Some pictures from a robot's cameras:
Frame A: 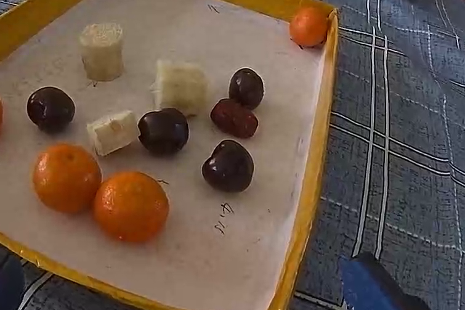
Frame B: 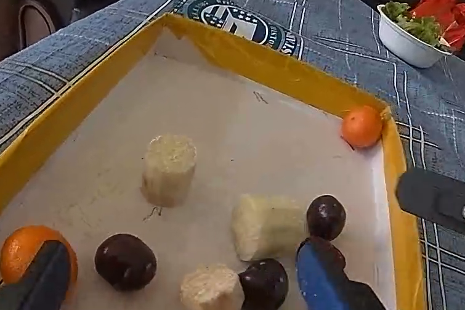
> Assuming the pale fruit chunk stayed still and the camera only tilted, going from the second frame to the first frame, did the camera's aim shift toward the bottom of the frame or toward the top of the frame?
toward the bottom of the frame
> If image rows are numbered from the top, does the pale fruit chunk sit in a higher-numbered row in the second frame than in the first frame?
yes
